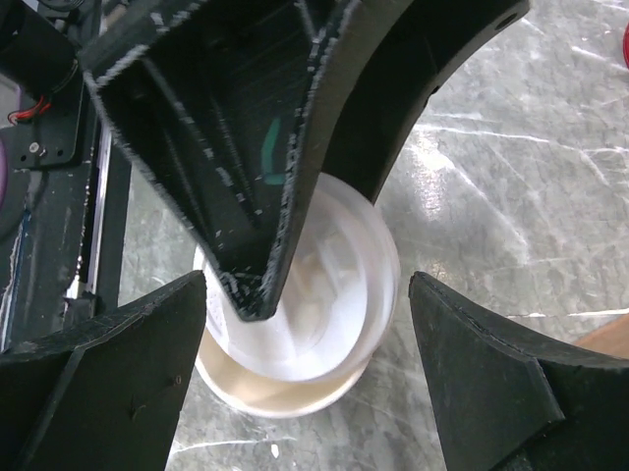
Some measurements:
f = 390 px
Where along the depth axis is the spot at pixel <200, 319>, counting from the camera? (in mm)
142 mm or so.
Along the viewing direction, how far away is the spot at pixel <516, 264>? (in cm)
25.8 cm, roughly.
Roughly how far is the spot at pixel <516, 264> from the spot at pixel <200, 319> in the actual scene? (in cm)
I get 21.1 cm.
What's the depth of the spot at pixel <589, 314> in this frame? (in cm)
24.3 cm, roughly.
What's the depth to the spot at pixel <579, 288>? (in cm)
I'd estimate 24.7 cm.
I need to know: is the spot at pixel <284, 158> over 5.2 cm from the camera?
Yep.
